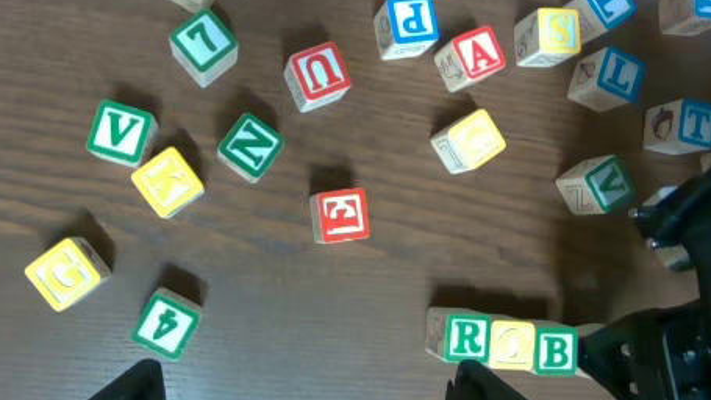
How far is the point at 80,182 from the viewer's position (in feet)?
0.970

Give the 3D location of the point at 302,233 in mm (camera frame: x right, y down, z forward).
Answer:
(-35, 22, 329)

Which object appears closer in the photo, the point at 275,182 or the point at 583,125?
the point at 275,182

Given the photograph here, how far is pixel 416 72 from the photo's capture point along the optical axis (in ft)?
1.173

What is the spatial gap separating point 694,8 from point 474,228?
22.1 centimetres

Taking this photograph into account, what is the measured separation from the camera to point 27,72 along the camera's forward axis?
0.292m

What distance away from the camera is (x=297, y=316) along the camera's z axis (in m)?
0.325

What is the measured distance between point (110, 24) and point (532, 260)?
32.3cm

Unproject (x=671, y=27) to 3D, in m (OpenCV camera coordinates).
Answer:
(0.233, -0.128, 0.403)

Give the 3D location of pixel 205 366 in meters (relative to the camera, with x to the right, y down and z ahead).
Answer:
(-0.094, 0.104, 0.308)

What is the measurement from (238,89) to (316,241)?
111 mm

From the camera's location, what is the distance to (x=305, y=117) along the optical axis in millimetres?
335

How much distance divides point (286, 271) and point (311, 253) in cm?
2.0

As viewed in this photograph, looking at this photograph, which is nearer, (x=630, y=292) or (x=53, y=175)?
(x=53, y=175)

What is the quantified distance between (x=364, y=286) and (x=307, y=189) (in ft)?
0.244

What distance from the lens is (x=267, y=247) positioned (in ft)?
1.059

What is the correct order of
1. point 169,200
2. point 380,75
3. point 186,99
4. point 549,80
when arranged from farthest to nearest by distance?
1. point 549,80
2. point 380,75
3. point 186,99
4. point 169,200

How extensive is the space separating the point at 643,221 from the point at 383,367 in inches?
6.89

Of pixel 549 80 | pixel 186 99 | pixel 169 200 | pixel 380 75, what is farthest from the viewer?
pixel 549 80

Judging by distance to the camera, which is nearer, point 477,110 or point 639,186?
point 477,110

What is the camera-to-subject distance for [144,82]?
1.016 ft

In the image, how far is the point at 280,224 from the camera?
326mm

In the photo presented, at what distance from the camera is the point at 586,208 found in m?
0.364
